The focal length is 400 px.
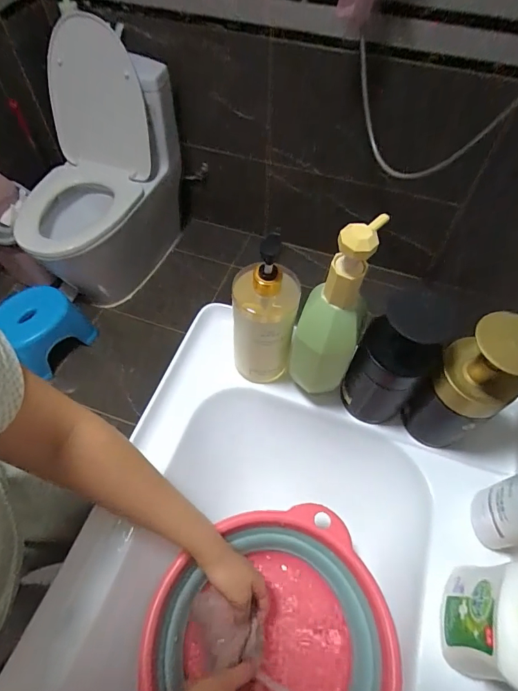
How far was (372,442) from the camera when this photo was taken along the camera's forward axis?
1.768ft

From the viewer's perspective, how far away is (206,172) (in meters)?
1.756

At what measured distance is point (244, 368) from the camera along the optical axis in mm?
541

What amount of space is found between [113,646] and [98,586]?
6.4cm

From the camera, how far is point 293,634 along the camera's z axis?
0.500 m

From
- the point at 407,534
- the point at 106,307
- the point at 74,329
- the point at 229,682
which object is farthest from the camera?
the point at 106,307

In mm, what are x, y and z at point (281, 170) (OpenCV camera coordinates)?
(88, -676, 1539)

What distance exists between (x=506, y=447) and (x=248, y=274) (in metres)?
0.407

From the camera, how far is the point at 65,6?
52.88 inches

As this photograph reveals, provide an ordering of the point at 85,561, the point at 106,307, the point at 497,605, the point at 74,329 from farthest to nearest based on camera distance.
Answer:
the point at 106,307, the point at 74,329, the point at 85,561, the point at 497,605

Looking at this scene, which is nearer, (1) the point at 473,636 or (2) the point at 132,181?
(1) the point at 473,636

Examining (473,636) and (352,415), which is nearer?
(473,636)

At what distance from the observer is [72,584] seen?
46.9cm

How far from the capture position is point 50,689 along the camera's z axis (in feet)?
1.370

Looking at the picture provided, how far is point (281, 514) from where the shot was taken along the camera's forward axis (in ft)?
1.655

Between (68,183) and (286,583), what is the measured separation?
1.612 m

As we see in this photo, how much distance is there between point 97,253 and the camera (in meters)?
1.641

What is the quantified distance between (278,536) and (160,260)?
144.6cm

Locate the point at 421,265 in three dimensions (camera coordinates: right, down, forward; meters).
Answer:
(0.297, -0.148, 0.729)

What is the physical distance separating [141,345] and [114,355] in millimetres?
126

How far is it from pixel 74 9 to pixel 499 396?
173.6 centimetres

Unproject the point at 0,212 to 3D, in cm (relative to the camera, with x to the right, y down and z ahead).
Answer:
(-95.1, -48.9, 146.7)
